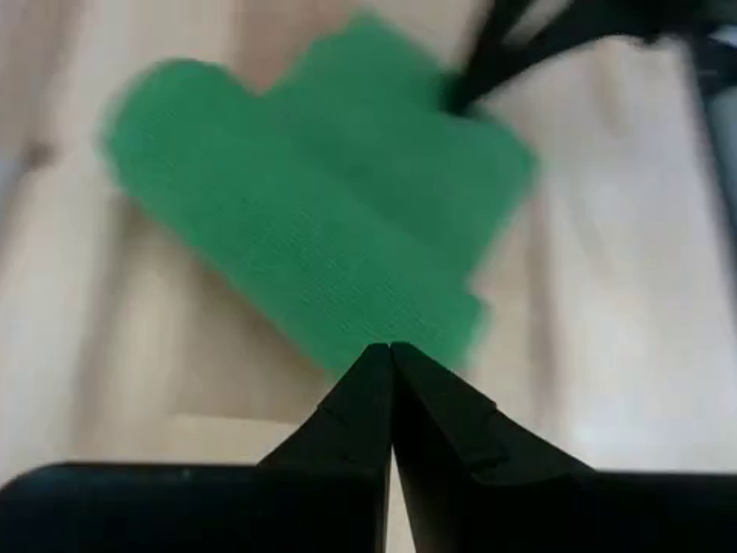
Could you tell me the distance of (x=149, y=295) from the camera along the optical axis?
0.471ft

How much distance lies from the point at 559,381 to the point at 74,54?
20.5 centimetres

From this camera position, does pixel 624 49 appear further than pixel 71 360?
Yes

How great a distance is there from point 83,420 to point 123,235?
0.055 meters

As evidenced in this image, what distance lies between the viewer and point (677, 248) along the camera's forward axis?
0.770 ft

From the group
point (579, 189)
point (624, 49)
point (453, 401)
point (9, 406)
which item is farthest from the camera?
point (624, 49)

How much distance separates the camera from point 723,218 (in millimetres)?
253

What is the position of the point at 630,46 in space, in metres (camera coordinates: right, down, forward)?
(0.139, -0.123, 0.277)

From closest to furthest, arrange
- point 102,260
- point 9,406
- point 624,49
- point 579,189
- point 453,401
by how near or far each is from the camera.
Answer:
point 453,401 < point 9,406 < point 102,260 < point 579,189 < point 624,49

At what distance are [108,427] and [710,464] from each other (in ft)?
0.707

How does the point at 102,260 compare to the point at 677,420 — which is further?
the point at 677,420

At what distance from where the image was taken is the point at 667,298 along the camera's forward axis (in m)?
0.221

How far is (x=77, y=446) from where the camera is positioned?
0.124 metres

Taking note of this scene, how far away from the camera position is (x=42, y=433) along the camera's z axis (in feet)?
0.400

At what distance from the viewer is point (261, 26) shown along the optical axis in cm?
19.2

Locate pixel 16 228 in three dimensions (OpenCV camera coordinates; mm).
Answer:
(-102, -14, 136)

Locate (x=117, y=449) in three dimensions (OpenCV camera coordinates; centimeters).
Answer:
(-6.7, 4.6, 12.7)

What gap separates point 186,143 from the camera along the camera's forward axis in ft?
0.442

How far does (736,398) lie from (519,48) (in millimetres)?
168

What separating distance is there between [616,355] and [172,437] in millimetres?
165

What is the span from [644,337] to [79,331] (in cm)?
20.7

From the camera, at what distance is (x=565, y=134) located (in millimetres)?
234
